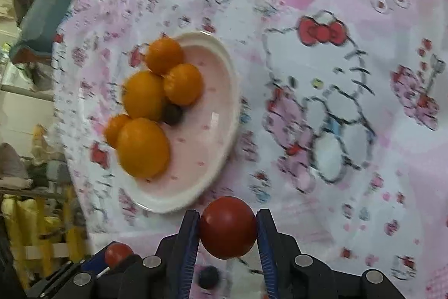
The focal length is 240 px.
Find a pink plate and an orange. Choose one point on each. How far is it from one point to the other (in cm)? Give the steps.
Pink plate: at (202, 141), depth ≈ 23.8 cm
Orange: at (144, 149), depth ≈ 22.8 cm
Offset in the image plane ≈ 5.8 cm
Depth offset = 23.8 - 22.8 = 1.0 cm
Total distance = √(offset in the image plane² + depth offset²) = √(5.8² + 1.0²) = 5.9 cm
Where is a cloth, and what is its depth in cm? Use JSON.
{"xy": [390, 142], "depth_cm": 13.8}
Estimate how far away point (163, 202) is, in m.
0.23
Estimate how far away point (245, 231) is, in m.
0.11
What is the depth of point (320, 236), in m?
0.15
